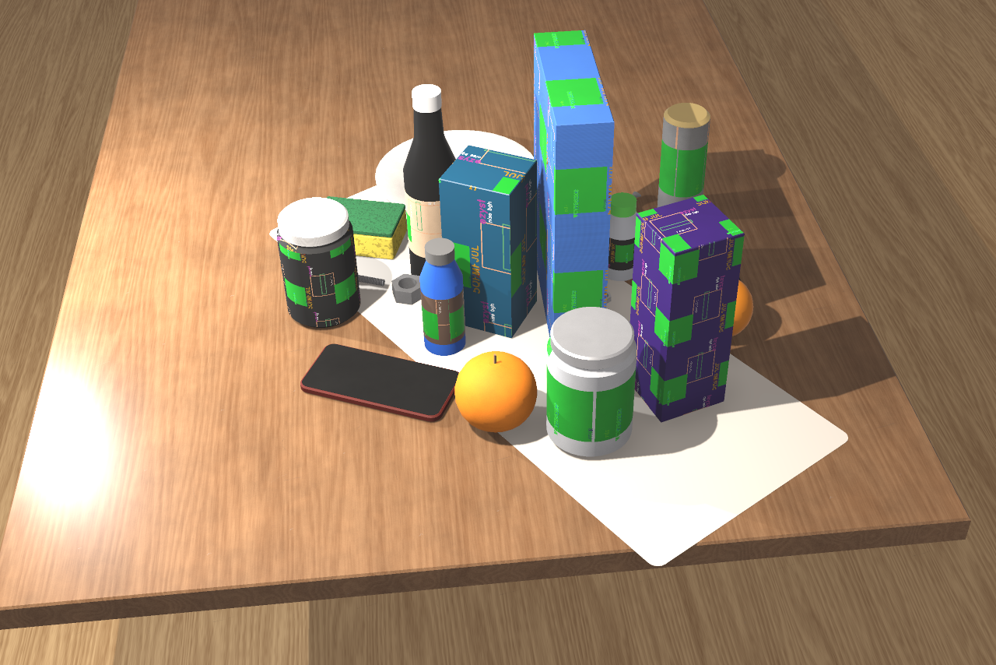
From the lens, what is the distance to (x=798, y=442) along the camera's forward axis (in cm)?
126.5

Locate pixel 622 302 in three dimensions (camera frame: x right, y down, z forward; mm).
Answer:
(137, -33, 1439)

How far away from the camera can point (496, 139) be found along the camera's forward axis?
5.503 ft

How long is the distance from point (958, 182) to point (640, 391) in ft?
6.479

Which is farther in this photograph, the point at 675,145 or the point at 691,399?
the point at 675,145

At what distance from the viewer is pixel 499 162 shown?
1325 millimetres

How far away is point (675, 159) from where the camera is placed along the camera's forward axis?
4.935ft

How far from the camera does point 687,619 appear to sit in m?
2.065

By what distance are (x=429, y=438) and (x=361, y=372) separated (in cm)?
11.6

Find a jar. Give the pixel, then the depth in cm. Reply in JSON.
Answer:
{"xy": [590, 381], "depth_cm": 118.7}

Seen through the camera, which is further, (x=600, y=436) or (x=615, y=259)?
(x=615, y=259)

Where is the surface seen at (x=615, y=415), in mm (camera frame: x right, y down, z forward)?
(110, 77, 1221)

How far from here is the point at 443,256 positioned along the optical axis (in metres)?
1.303

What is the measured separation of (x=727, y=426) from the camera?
1284 mm

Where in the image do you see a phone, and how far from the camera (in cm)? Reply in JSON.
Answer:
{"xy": [381, 382], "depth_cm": 133.2}

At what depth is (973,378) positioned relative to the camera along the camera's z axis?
2491mm

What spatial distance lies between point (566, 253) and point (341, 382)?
26.5cm

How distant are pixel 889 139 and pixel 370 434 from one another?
223.8 centimetres

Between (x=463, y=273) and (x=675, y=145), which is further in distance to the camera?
(x=675, y=145)
